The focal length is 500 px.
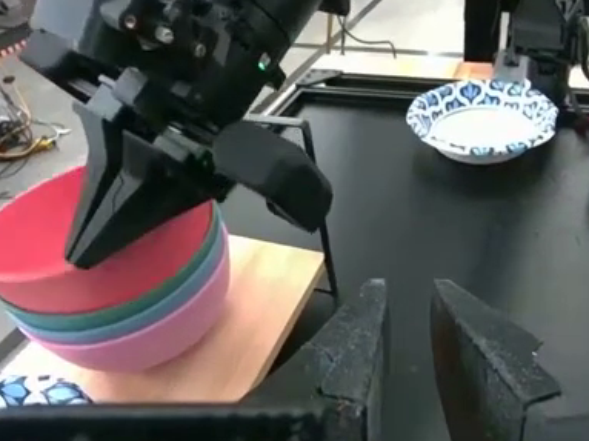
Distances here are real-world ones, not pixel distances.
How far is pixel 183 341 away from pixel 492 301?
0.265m

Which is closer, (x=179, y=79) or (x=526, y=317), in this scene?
(x=179, y=79)

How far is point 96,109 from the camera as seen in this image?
0.268 m

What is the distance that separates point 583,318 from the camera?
1.310 feet

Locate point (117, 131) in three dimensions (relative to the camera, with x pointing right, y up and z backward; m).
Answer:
(-0.088, 0.045, -0.265)

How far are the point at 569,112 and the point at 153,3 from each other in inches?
23.63

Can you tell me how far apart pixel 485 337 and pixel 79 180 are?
37.6cm

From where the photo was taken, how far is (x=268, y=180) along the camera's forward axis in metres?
0.209

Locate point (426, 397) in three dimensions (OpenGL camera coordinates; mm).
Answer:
(103, -138, -379)

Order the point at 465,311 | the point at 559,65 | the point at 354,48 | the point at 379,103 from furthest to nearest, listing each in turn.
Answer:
the point at 354,48 → the point at 379,103 → the point at 559,65 → the point at 465,311

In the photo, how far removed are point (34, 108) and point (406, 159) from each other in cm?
310.3

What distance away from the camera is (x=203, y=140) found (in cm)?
25.7

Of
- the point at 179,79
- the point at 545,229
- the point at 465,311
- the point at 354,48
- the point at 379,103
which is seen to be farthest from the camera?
the point at 354,48

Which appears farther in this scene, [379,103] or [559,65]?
[379,103]

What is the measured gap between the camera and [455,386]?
0.271ft

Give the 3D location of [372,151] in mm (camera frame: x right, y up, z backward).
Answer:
(105, 92, -656)

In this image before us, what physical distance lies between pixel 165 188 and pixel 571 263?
38.1cm

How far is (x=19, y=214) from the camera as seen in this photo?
1.218 ft

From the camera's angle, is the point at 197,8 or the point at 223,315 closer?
the point at 197,8

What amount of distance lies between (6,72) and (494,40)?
3.595 meters

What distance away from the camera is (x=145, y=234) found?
0.294 metres

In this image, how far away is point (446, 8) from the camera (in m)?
3.502

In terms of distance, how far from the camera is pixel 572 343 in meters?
0.384
